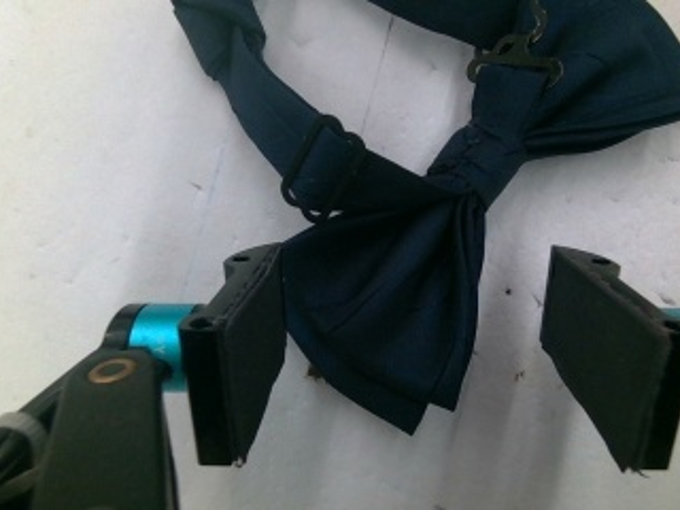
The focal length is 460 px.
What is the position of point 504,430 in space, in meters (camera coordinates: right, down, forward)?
(0.041, 0.043, 0.111)

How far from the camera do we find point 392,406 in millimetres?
104

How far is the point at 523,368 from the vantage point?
112 millimetres

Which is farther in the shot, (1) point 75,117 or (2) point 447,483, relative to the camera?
(1) point 75,117

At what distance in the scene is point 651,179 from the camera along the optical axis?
0.112 meters

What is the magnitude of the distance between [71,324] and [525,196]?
4.95 inches

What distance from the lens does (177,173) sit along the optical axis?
0.129 m

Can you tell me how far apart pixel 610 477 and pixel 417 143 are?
96mm

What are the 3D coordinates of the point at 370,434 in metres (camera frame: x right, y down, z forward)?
(0.008, 0.045, 0.116)

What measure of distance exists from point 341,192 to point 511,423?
70 millimetres

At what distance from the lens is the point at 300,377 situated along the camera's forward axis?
119 millimetres

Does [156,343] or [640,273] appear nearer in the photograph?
[156,343]

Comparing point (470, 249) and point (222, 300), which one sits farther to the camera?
point (470, 249)

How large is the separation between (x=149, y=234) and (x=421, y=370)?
0.266ft

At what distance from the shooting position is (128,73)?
0.134 meters

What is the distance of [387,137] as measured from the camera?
0.122m

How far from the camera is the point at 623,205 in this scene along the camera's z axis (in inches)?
4.41
